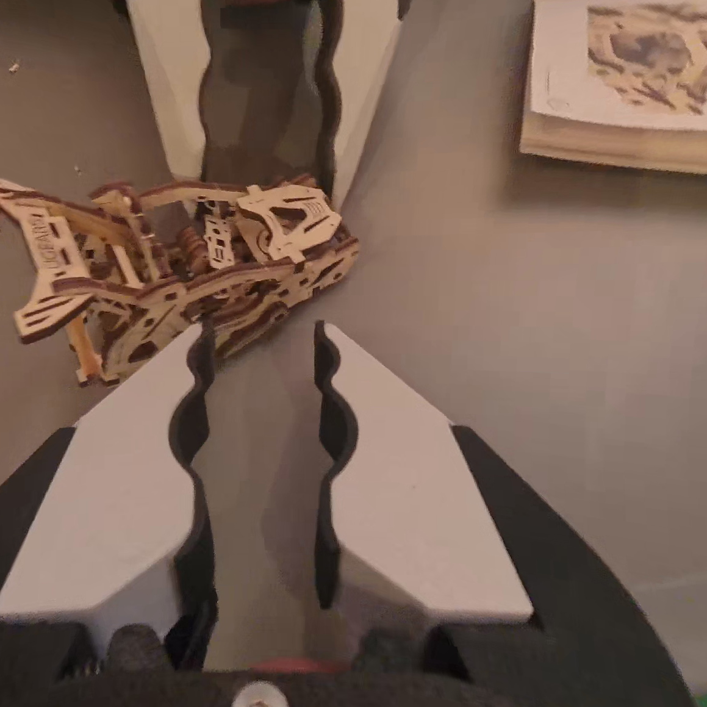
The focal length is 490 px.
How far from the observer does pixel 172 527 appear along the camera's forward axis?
0.07m

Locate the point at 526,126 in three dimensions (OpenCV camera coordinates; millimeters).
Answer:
(54, -74, 178)

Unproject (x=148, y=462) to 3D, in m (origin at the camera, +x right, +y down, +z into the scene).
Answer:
(-0.036, 0.019, 0.079)

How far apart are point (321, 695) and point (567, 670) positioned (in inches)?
1.18

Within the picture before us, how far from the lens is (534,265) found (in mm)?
182

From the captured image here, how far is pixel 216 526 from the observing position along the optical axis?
0.507 ft

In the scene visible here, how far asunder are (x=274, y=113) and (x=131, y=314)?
0.13 metres

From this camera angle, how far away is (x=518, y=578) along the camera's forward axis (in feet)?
0.23

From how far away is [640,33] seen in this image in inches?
7.56

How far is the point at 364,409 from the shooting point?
100mm

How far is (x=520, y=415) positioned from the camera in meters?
0.16

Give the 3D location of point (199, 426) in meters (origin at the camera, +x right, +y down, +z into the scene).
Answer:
(-0.034, 0.016, 0.101)

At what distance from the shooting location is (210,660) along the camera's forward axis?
0.14 meters

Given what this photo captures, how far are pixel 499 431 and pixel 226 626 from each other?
0.10 metres

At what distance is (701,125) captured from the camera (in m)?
0.17

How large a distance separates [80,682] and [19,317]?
85mm
